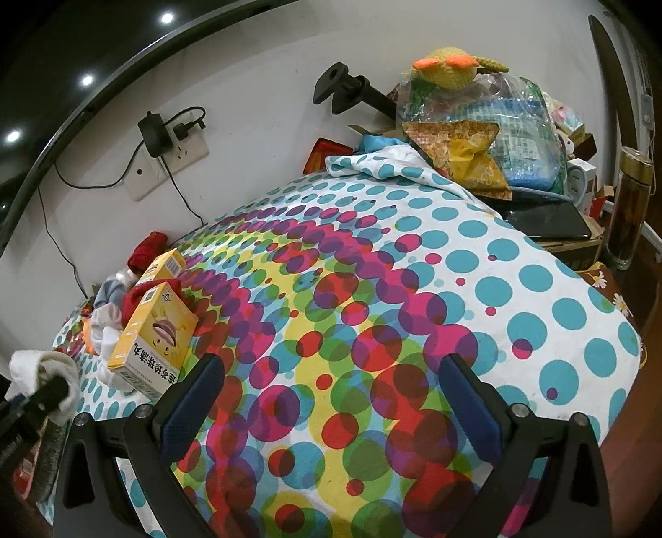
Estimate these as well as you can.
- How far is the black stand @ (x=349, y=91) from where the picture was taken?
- Looks like 32.7 centimetres.
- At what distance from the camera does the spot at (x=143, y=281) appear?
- The depth is 27.7 centimetres.
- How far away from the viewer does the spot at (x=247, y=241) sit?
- The camera is 31.0 centimetres from the spot at (x=247, y=241).
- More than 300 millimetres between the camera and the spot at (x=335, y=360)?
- Nope.
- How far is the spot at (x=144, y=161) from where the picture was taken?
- 33.8 centimetres from the camera.
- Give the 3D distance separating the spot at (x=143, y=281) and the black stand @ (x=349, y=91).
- I get 40.0 centimetres.
